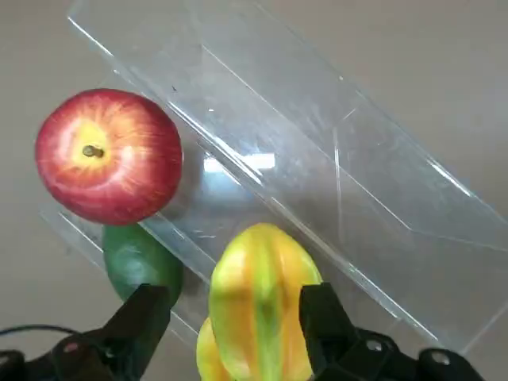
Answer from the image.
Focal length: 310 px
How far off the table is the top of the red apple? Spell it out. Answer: sixteen centimetres
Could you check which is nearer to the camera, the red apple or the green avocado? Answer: the red apple
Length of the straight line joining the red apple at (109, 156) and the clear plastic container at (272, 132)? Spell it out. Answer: nineteen centimetres
